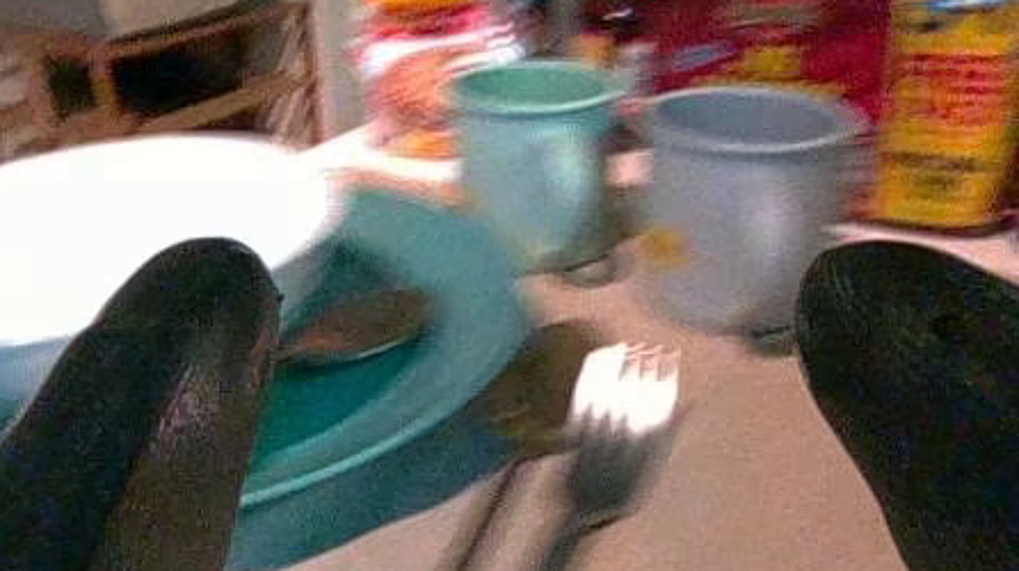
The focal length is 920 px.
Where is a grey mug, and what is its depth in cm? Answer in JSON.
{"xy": [732, 204], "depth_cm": 34.7}
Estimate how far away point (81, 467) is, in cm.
6.2
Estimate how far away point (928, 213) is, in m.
0.434
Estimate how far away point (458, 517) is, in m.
0.266
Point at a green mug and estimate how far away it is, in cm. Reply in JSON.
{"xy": [538, 151], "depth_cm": 39.1}
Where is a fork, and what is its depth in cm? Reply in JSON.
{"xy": [597, 423], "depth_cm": 29.4}
